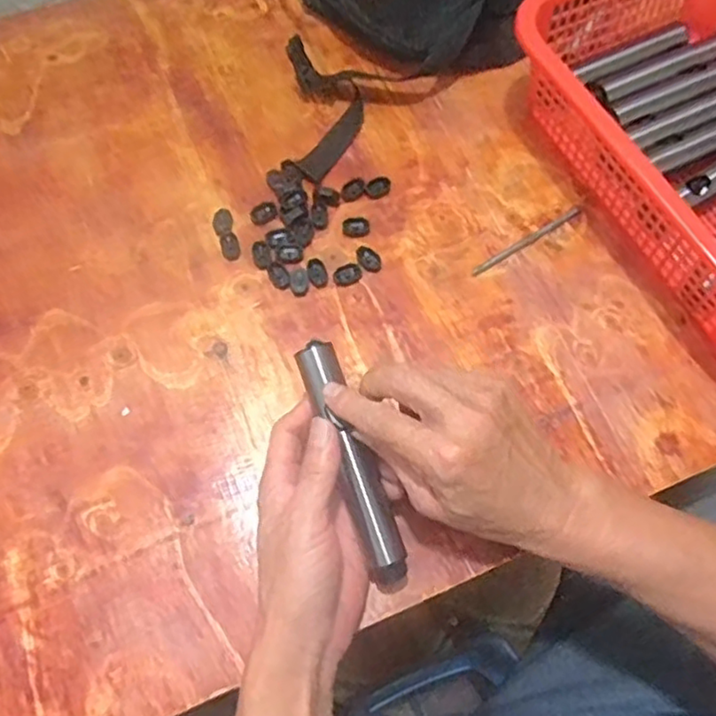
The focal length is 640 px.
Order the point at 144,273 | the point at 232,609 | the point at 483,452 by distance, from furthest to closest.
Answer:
the point at 144,273 > the point at 232,609 > the point at 483,452

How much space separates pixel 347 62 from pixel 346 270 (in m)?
0.219

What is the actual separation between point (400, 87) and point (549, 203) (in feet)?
0.559

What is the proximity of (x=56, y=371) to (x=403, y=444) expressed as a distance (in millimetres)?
271

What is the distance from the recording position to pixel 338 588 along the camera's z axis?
1.200 ft

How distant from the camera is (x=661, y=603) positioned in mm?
357

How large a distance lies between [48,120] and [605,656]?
2.121 ft

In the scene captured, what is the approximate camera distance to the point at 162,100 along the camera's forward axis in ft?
1.821

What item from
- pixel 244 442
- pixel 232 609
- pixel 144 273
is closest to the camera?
pixel 232 609

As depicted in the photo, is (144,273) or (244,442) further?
(144,273)

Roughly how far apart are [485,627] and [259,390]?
731 mm

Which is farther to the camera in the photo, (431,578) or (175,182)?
(175,182)

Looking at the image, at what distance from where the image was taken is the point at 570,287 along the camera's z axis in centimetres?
50.3

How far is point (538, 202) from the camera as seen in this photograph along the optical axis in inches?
20.88

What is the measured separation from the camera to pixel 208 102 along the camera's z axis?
55.7 cm

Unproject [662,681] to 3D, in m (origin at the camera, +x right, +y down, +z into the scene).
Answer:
(0.238, 0.253, 0.499)

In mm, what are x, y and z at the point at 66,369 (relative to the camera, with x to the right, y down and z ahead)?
(-211, 9, 462)

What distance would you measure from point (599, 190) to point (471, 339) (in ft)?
0.555

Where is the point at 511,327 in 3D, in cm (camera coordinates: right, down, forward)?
(11.7, -2.3, 48.7)

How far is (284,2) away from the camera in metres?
0.603

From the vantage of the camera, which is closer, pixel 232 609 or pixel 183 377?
pixel 232 609

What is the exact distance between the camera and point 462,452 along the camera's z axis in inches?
13.24

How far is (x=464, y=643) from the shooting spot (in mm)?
997
